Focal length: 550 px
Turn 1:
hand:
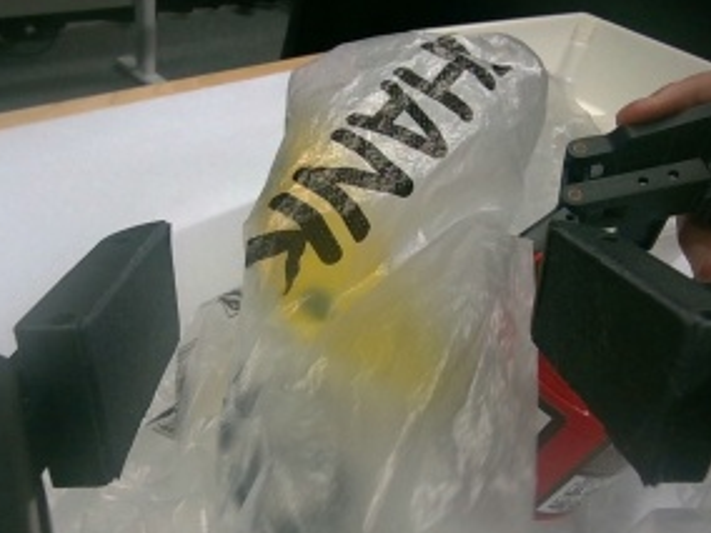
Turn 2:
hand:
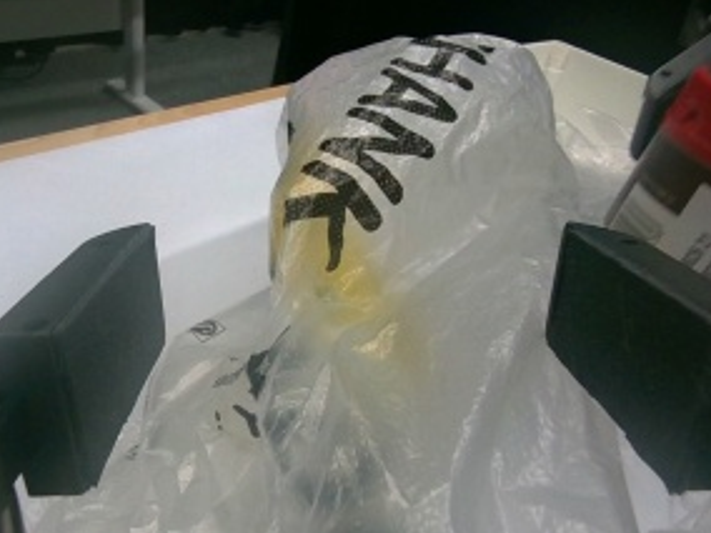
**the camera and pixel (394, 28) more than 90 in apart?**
No

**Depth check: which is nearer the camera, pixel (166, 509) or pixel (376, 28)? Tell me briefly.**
It looks like pixel (166, 509) is nearer.

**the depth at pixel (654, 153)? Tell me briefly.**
The camera is 5.9 in from pixel (654, 153).

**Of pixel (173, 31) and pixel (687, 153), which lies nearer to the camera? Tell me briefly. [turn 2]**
I'd say pixel (687, 153).

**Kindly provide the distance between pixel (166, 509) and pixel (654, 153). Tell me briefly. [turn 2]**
My estimate is 7.6 in.

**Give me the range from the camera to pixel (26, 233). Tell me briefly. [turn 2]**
I'd estimate 11.5 in.

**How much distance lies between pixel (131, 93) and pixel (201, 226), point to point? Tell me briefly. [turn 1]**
Estimated: 7.6 in.

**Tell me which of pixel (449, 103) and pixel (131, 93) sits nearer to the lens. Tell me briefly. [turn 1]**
It's pixel (449, 103).

